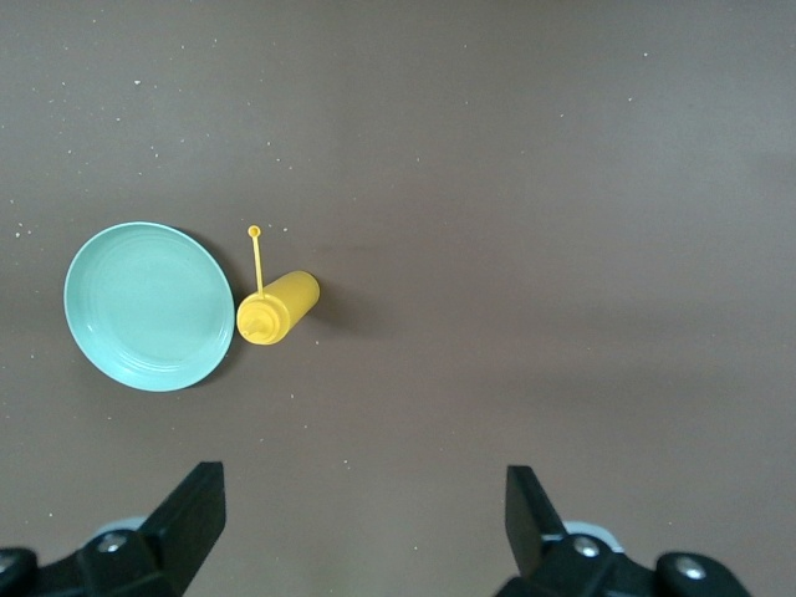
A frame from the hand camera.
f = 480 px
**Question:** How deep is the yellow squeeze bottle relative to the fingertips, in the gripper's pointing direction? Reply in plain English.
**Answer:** The yellow squeeze bottle lies ahead of the gripper tips, along the gripper axis, by 25.6 centimetres.

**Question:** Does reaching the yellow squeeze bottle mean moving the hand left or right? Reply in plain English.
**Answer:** The yellow squeeze bottle lies to the gripper's left.

